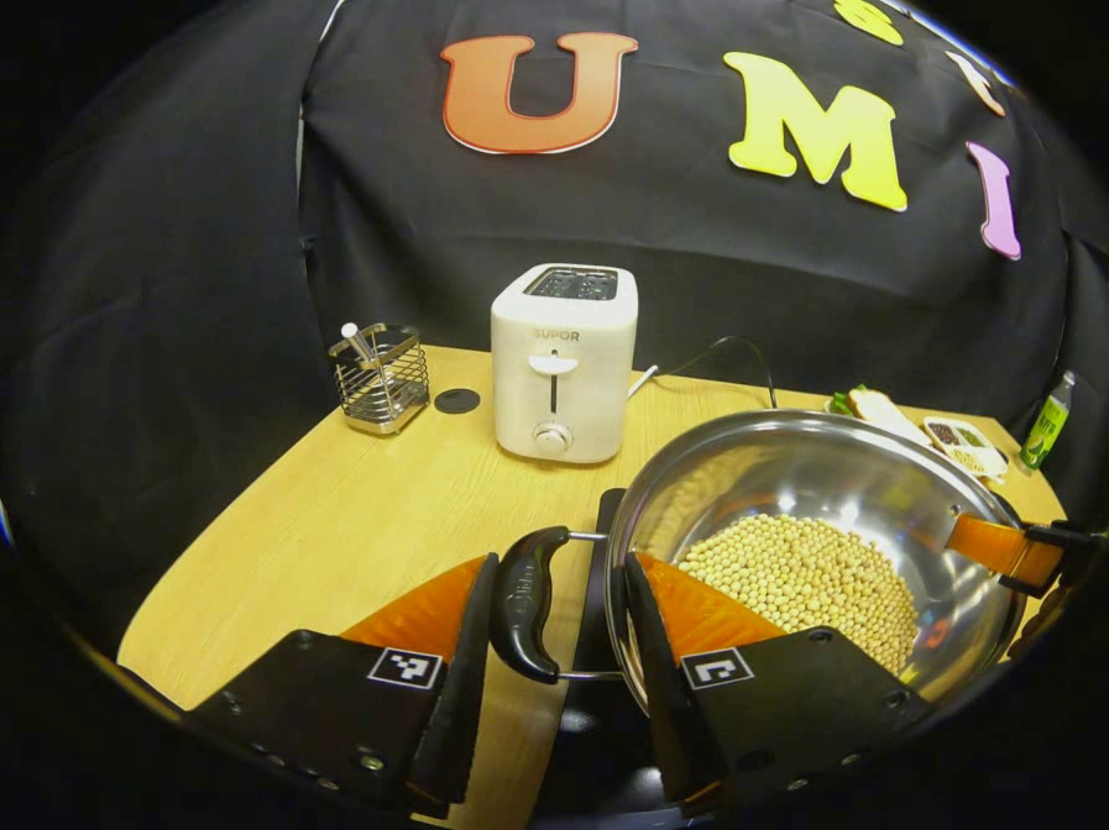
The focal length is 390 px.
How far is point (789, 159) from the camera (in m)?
0.454
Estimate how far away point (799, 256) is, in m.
0.521
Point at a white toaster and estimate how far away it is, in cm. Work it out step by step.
Location: (566, 306)
Edge pixels: (492, 355), (631, 368)
Apparent span = √((631 − 492)² + (368 − 355)²) = 140 px
Physical span ≈ 11.1 cm
Depth = focal length × physical span ÷ apparent span = 390 × 11.1 ÷ 140 = 30.9 cm
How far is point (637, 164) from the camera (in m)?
0.489
